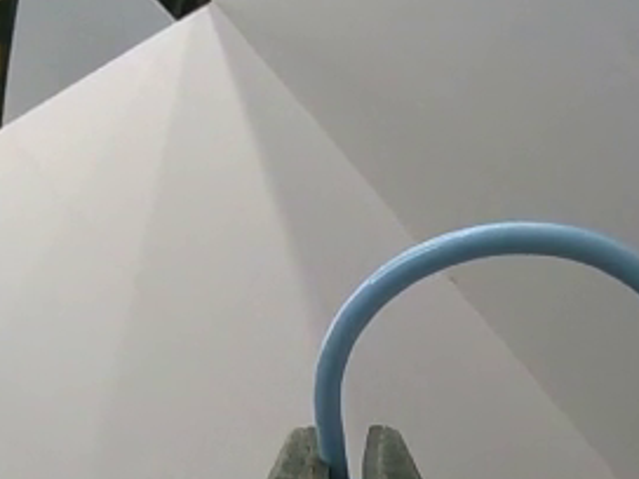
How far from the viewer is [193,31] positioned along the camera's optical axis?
3.661 ft

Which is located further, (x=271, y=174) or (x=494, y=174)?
(x=271, y=174)

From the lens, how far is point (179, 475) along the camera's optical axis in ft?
3.007

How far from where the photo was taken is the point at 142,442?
0.918 meters

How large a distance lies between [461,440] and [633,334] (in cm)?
22.7

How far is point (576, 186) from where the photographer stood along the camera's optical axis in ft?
2.910

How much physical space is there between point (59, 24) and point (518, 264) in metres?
0.771

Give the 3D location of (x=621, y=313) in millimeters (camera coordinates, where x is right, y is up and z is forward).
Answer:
(309, -76, 930)

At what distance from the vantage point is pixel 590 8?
2.547 feet

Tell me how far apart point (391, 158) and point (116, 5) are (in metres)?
0.442

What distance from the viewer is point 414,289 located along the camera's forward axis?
42.39 inches

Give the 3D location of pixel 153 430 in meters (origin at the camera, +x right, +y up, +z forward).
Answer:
(-0.167, -0.194, 0.927)

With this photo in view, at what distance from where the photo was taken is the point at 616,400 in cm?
100.5

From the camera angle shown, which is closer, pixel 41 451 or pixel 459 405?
pixel 41 451

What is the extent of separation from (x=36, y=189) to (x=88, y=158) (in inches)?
2.59

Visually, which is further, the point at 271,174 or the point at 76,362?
the point at 271,174

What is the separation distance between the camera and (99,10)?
1278mm

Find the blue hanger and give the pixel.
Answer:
[520, 238]
